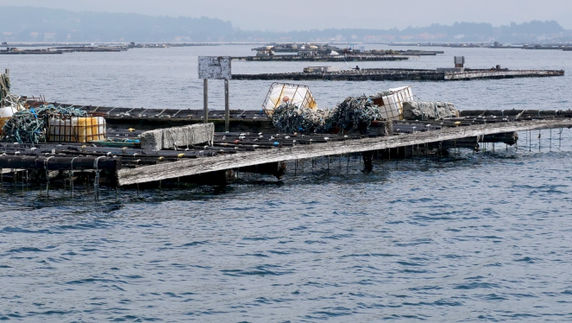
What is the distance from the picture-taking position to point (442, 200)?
28805 mm

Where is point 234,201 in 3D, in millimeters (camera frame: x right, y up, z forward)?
(-1355, -1051, 27750)

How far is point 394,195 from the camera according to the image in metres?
29.5

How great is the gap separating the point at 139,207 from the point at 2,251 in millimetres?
5939

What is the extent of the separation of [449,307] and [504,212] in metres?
10.5

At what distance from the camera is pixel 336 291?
1810cm

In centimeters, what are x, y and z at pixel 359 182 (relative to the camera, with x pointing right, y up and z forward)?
(221, -64, 3190)

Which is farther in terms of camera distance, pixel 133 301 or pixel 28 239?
pixel 28 239

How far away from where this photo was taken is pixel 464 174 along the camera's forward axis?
34307mm

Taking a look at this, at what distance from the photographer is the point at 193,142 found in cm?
2941

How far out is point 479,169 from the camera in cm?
3571

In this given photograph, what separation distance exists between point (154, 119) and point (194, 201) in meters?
13.5

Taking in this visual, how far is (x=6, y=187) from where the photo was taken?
29.5 metres

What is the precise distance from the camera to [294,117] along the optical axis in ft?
111

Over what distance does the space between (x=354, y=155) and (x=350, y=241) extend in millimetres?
15173

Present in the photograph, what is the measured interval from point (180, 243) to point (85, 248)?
1.97 metres

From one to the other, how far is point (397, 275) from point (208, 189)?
1108cm

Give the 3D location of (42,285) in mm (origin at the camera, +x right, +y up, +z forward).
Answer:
(-4186, -2131, 18259)

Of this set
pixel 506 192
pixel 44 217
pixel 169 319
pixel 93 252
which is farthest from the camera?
pixel 506 192

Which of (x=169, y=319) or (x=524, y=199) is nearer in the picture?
(x=169, y=319)

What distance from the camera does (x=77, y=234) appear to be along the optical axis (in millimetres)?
23009

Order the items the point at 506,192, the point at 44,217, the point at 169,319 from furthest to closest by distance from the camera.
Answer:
the point at 506,192 → the point at 44,217 → the point at 169,319

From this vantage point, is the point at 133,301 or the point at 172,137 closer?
the point at 133,301
